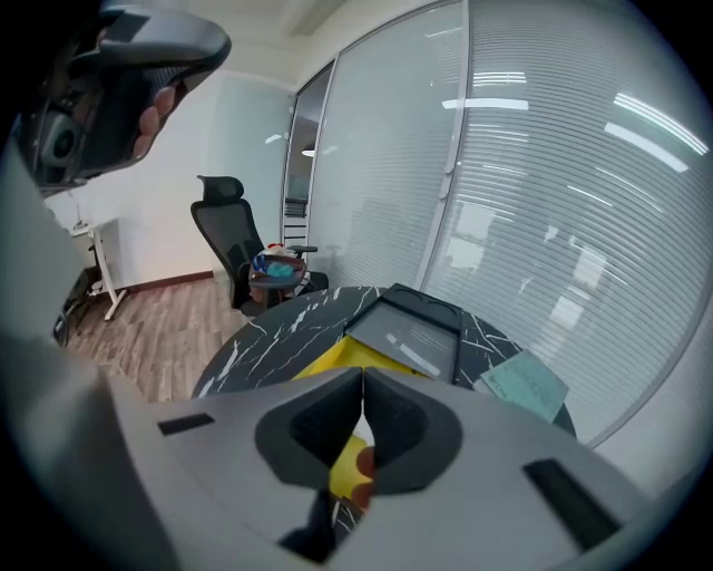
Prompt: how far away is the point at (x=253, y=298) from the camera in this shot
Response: 33.5 inches

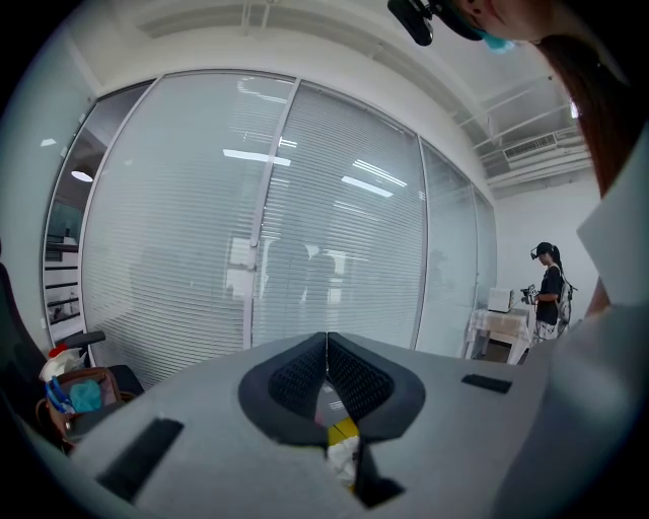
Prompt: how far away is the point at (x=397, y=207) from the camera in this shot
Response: 35.1 inches

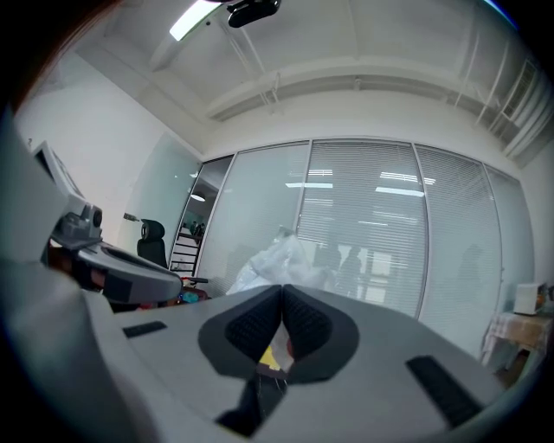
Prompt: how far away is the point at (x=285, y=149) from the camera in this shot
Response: 55.5 inches

